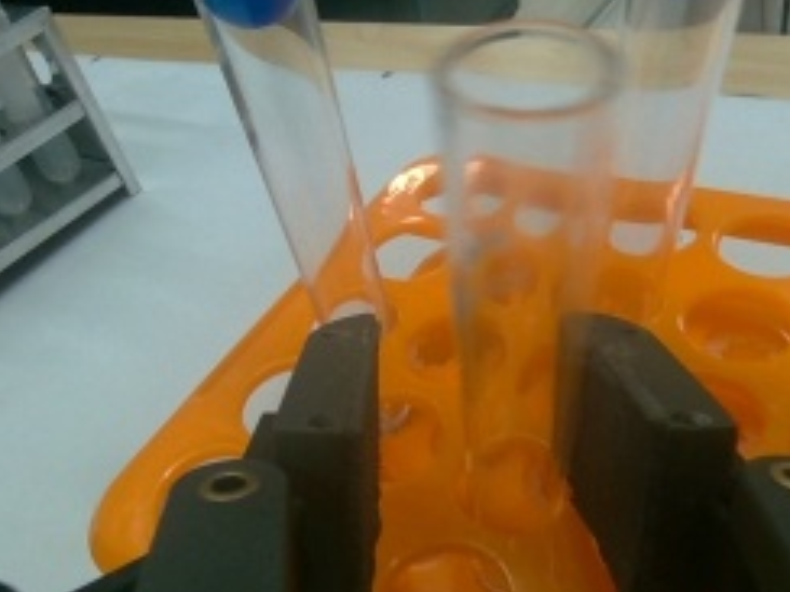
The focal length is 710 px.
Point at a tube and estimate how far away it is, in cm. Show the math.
Position in the image: (289, 105)
Edges: (260, 170), (344, 138)
Apparent span = sqrt((344 - 260)^2 + (170 - 138)^2) = 90 px
Actual span ≈ 1.3 cm
Distance = focal length * actual span / apparent span = 710 * 1.3 / 90 = 10.3 cm
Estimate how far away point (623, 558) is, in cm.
7.9
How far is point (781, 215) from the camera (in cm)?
13.9
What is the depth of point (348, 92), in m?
0.322
